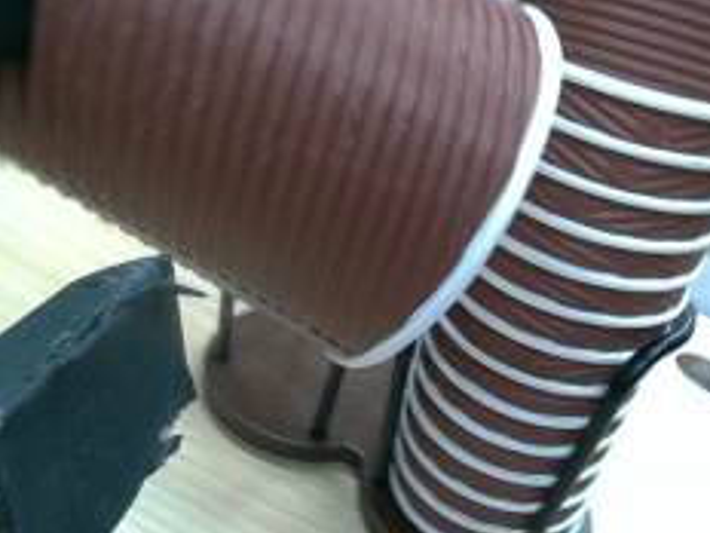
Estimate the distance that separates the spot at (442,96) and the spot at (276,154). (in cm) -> 2.4cm
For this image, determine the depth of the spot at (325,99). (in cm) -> 8.9cm
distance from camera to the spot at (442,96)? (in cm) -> 9.2cm
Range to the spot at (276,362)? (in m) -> 0.341m
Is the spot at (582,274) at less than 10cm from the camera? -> No
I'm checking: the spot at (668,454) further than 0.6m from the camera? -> No
